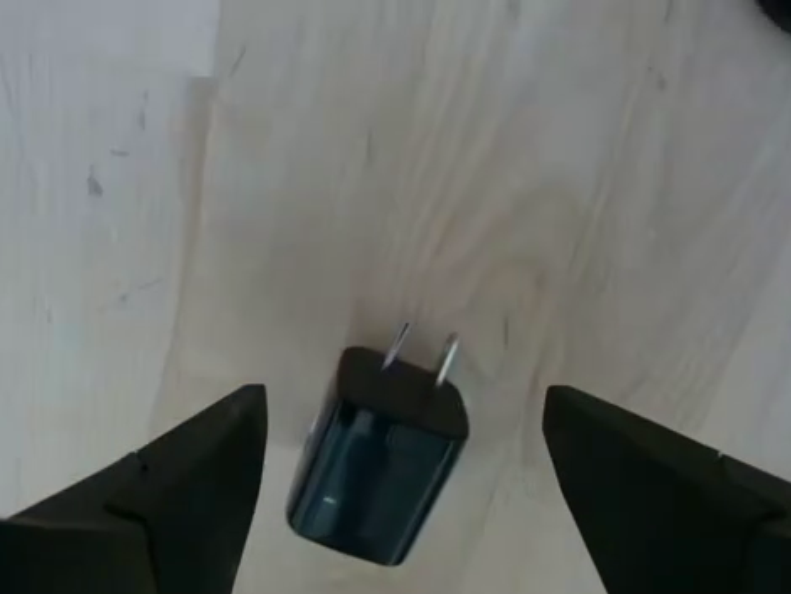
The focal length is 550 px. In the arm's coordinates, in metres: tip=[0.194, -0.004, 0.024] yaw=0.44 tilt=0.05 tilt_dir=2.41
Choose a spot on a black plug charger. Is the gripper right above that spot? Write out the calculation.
Black plug charger: pixel (379, 458)
Spot straight below the gripper: (401, 377)
Error right in the image ≈ -0.004 m
Error up in the image ≈ -0.014 m
Image right, in the arm's axes = (cos(yaw), sin(yaw)) = (cos(0.44), sin(0.44)) = (0.905, 0.426)
Image up, in the arm's axes = (-sin(yaw), cos(yaw)) = (-0.426, 0.905)
Move = error right * image right + error up * image up = -0.004 * (0.905, 0.426) + (-0.014) * (-0.426, 0.905) = (0.002, -0.014) m
Goal = tip + move = (0.194, -0.004) + (0.002, -0.014) = (0.196, -0.018) m
Length of the move = sqrt(0.002^2 + (-0.014)^2) = 0.014 m
Lined up (within 0.02 m)? 0.014 < 0.02, so yes
